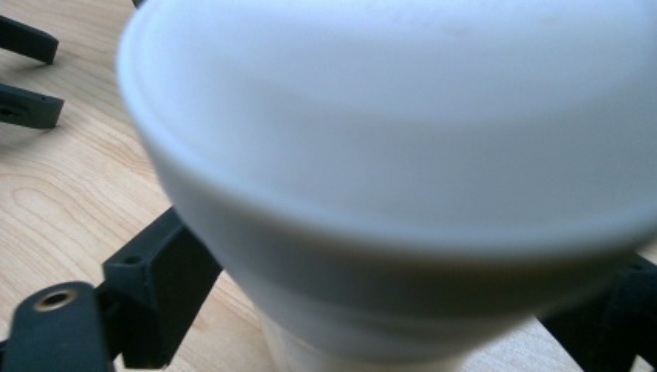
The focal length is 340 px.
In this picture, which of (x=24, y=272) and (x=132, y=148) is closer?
(x=24, y=272)

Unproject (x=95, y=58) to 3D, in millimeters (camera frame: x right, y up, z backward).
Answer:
(-199, 109, -286)

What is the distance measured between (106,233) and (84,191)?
37 millimetres

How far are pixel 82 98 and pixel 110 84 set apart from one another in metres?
0.022

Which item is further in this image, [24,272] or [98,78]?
[98,78]

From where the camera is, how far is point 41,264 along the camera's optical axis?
167mm

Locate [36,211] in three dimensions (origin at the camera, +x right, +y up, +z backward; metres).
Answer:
(-0.163, -0.015, -0.186)

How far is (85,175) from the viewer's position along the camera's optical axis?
203mm

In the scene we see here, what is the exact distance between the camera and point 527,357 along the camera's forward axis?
0.455ft

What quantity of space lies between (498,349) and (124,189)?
0.685 feet

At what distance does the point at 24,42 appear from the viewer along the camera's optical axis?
0.840ft

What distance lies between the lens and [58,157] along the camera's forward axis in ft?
0.697

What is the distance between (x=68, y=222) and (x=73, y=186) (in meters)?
0.026

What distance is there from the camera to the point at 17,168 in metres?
0.206

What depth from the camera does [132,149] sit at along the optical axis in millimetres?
215

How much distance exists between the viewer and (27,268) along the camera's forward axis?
16.5 centimetres

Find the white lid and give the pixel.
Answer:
(403, 132)
